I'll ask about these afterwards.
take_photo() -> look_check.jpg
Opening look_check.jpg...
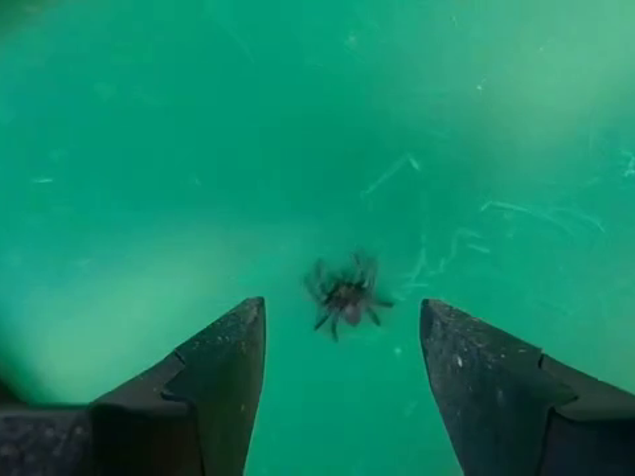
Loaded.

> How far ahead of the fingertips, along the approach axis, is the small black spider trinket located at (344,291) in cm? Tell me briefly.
Around 4.4 cm to go.
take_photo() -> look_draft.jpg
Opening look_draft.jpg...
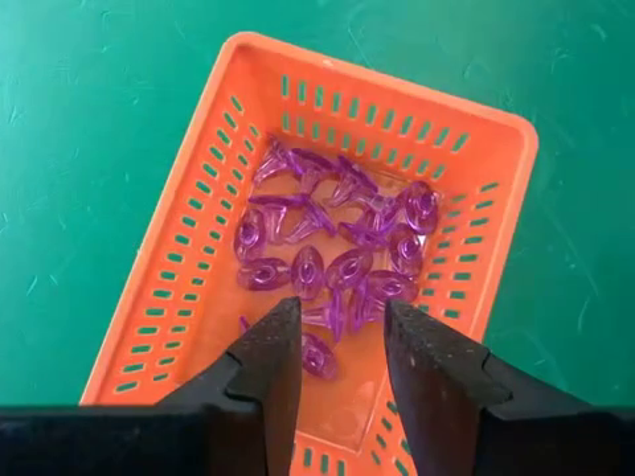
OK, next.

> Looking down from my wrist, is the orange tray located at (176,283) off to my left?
yes
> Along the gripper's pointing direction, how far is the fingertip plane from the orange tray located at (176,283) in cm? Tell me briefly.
Around 5.1 cm forward.
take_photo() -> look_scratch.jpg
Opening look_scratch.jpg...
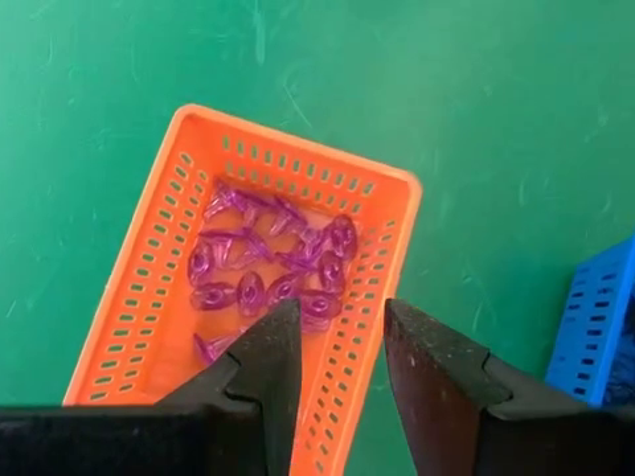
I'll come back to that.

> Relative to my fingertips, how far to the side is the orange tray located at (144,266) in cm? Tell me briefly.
8.2 cm left.
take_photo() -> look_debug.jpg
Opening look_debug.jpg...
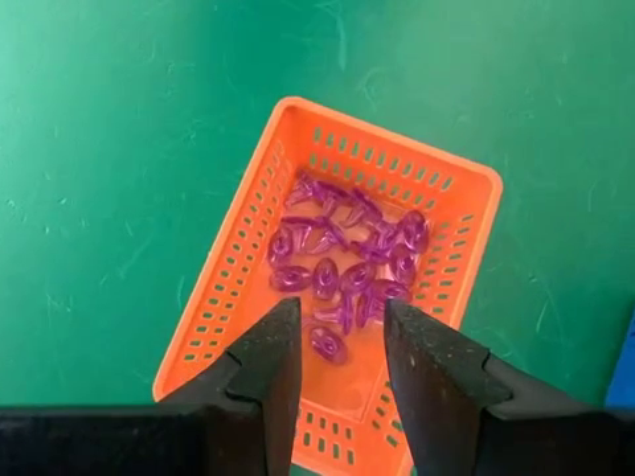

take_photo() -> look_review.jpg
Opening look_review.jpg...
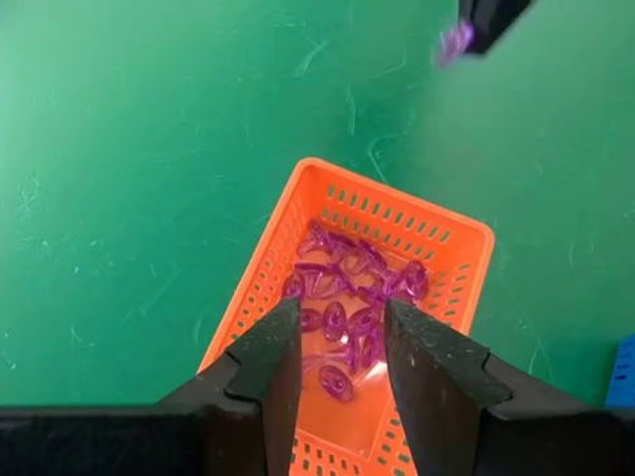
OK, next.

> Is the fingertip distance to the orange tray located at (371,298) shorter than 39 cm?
yes
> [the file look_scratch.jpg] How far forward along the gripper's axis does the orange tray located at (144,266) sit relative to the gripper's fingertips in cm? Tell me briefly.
7.9 cm from the fingertips.
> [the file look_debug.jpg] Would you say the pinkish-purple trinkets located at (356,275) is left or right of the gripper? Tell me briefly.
I'd say right.
